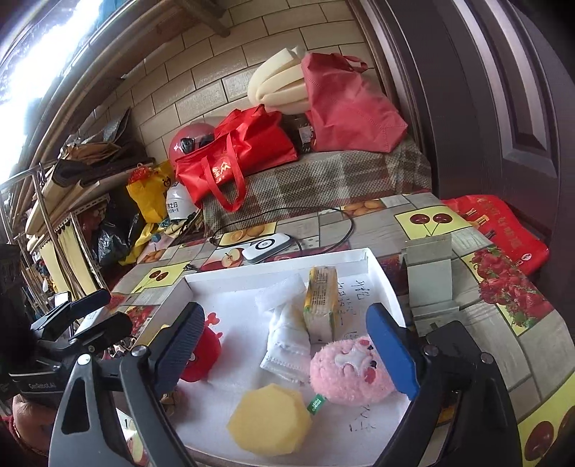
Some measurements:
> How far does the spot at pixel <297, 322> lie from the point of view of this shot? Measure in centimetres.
Approx. 20.3 cm
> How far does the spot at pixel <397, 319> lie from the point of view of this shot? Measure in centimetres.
Approx. 17.3 cm
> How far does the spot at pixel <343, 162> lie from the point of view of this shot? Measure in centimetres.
Approx. 55.3 cm
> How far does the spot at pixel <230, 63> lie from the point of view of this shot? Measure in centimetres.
Approx. 72.9 cm
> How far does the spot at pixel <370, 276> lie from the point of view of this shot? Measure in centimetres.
Approx. 27.5 cm
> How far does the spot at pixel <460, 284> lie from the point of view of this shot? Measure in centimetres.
Approx. 20.6 cm
